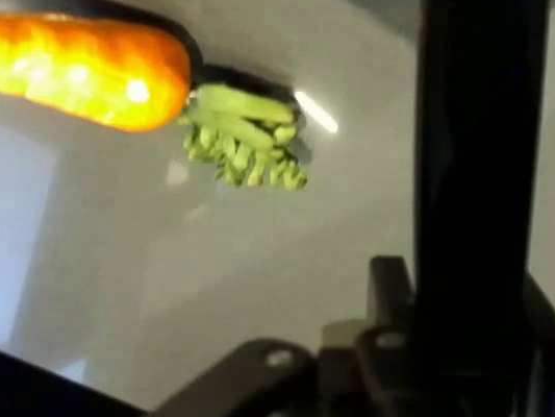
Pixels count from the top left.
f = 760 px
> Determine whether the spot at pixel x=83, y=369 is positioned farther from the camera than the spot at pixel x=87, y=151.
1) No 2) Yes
2) Yes
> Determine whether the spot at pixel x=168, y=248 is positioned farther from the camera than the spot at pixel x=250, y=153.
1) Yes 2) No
1) Yes
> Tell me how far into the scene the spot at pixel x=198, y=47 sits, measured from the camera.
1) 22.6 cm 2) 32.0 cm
2) 32.0 cm
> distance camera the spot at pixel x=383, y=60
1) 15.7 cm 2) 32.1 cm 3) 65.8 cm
2) 32.1 cm
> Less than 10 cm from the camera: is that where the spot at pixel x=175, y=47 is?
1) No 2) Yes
1) No
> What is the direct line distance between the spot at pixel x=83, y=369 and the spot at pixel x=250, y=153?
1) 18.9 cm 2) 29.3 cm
2) 29.3 cm
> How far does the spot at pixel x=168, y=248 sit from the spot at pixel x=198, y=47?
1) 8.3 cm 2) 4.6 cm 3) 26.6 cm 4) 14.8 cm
4) 14.8 cm
